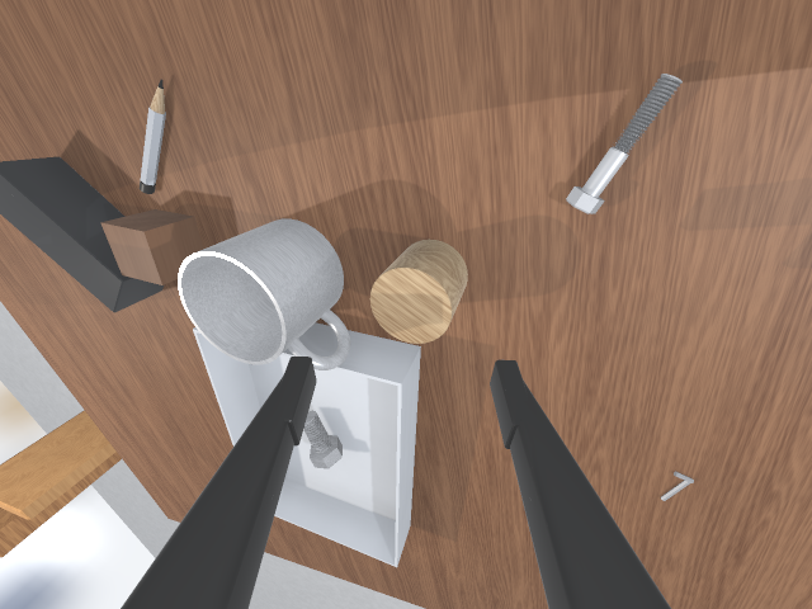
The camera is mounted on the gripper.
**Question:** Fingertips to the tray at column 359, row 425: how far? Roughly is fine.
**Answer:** 23 cm

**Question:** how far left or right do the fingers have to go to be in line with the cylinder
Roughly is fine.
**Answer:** Right by 1 cm

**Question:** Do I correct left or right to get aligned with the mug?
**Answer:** Left

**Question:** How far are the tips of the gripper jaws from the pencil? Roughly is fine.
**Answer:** 28 cm

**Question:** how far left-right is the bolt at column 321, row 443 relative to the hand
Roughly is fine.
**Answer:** Left by 9 cm

